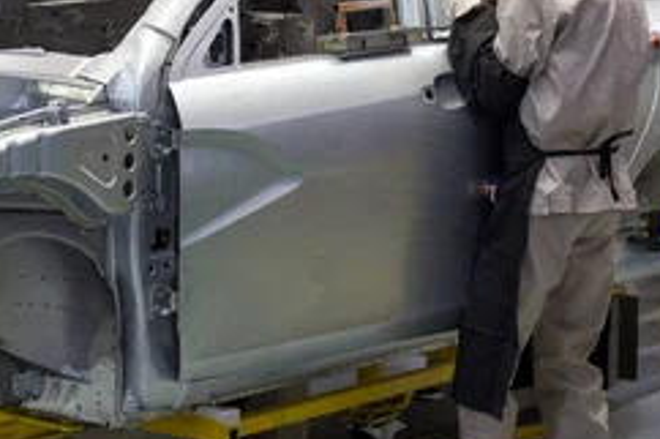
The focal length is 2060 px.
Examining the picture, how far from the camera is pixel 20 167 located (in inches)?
171

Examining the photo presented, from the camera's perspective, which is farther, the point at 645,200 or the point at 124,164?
the point at 645,200

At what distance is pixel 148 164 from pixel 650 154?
2352 millimetres

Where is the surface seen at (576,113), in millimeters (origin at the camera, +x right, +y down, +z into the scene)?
(610, -264, 5126)

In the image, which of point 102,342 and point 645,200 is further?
point 645,200

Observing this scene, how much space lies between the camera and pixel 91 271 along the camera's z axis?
4.78m

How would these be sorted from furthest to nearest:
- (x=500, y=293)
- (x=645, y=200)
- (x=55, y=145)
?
(x=645, y=200)
(x=500, y=293)
(x=55, y=145)

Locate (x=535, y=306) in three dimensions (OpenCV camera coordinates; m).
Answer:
(0.52, 0.22, 5.32)

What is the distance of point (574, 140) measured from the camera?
17.0 ft

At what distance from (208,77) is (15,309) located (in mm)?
720

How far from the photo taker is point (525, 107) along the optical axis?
519 centimetres

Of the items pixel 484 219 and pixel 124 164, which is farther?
pixel 484 219

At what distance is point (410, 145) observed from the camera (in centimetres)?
527

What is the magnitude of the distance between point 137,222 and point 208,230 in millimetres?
203

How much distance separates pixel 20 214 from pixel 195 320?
476 mm

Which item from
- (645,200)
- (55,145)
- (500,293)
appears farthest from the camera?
(645,200)

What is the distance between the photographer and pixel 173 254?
4.72m

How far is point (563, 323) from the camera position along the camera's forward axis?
5.45 meters

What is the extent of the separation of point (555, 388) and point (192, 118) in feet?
4.53

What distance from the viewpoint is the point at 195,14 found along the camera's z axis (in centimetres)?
483

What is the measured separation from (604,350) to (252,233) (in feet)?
6.49

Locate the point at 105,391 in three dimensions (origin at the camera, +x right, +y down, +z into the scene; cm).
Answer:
(-52, 40, 474)

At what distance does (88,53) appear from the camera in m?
6.39
